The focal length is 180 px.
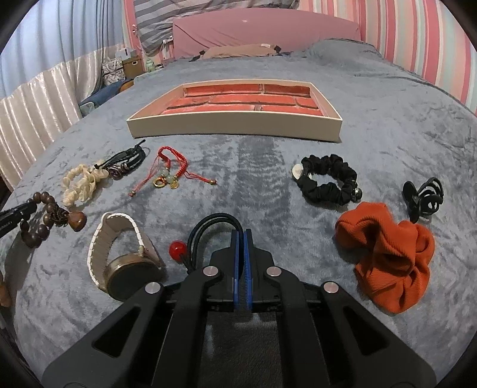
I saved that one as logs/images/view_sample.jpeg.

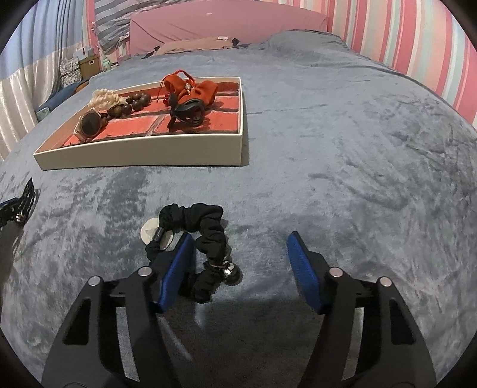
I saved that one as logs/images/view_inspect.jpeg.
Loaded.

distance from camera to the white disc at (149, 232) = 12.0 cm
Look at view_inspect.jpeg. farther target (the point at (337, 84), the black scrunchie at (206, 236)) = the point at (337, 84)
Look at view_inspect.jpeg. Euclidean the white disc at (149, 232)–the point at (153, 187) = 4.8 cm
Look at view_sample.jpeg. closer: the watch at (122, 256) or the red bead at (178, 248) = the watch
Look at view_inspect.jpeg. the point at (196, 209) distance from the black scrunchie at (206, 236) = 2.1 cm
